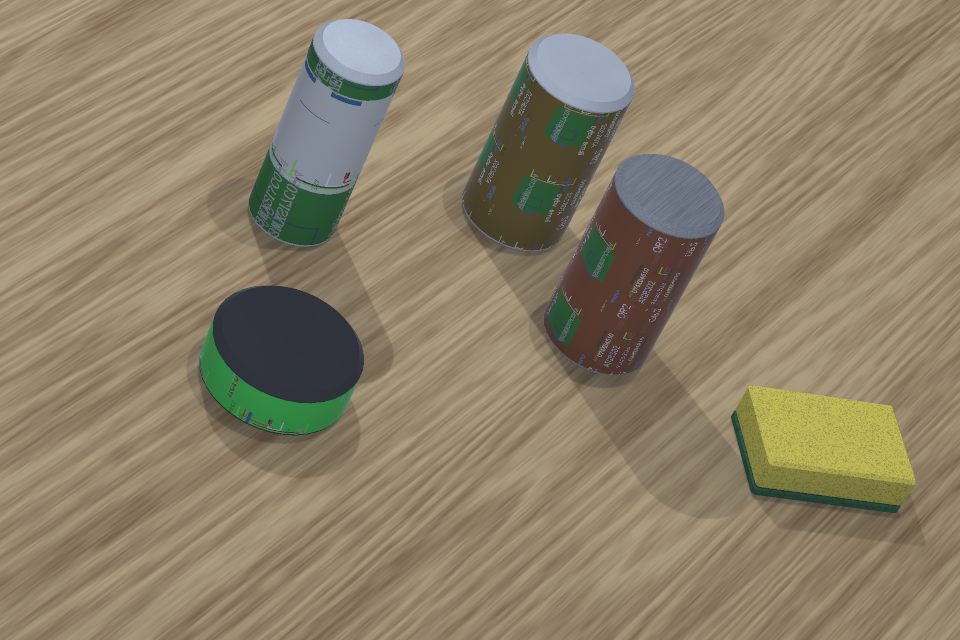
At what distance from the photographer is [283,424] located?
150.1 cm

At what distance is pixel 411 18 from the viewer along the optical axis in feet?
5.938

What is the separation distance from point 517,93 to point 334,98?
13.4 cm

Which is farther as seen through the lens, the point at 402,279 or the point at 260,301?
the point at 402,279

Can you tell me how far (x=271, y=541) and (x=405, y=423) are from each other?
0.423ft

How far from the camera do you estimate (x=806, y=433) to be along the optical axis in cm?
161.6

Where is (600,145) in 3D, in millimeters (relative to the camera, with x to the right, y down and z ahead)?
(70, -101, 1634)

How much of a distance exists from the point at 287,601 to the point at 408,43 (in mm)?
482

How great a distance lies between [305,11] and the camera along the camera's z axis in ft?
5.829

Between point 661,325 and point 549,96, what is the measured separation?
146 millimetres

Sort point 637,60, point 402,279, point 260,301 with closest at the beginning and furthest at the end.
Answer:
point 260,301
point 402,279
point 637,60

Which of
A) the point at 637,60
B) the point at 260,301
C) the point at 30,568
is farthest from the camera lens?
the point at 637,60

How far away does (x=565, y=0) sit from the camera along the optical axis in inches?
74.11

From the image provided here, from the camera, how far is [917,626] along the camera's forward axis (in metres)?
1.578

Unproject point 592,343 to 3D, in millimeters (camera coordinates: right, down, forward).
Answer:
(64, 13, 1614)

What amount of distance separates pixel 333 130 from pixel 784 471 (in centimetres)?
31.8

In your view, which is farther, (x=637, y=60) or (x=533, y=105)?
(x=637, y=60)

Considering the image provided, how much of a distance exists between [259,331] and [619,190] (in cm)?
21.7

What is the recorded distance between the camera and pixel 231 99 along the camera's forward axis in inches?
66.61

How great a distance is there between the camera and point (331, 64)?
1.532 meters

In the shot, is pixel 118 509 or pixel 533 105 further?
pixel 533 105

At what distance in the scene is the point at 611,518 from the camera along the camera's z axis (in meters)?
1.554

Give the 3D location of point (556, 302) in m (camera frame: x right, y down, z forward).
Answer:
(0.044, -0.010, 1.627)
